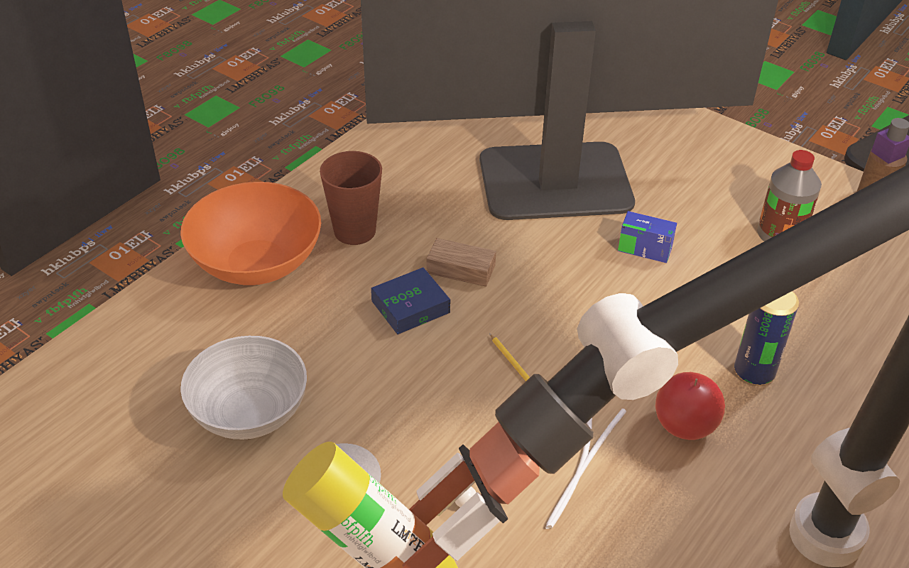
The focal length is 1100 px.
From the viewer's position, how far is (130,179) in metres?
2.743

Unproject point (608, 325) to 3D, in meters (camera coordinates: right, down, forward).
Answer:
(0.127, 0.034, 0.908)

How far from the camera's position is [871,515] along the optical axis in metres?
1.258

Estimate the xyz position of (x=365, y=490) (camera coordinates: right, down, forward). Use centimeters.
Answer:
(-7.2, 16.7, 89.2)

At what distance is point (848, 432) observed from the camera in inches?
44.16

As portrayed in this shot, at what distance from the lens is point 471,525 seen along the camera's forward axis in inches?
35.08

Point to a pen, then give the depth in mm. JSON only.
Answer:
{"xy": [510, 358], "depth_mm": 1414}

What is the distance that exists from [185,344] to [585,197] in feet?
2.040

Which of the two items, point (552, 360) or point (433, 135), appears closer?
point (552, 360)

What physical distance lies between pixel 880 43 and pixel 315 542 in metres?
2.788

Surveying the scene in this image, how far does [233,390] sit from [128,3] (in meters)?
2.457

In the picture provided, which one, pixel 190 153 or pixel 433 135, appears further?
pixel 190 153

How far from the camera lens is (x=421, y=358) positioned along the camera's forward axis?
55.92 inches

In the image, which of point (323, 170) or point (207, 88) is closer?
point (323, 170)

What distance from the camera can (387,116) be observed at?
1.568m

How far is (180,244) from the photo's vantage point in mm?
2662

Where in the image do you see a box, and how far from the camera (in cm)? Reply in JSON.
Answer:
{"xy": [410, 300], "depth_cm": 145.8}

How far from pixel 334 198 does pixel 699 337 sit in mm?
727

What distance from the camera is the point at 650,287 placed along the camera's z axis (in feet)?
4.993
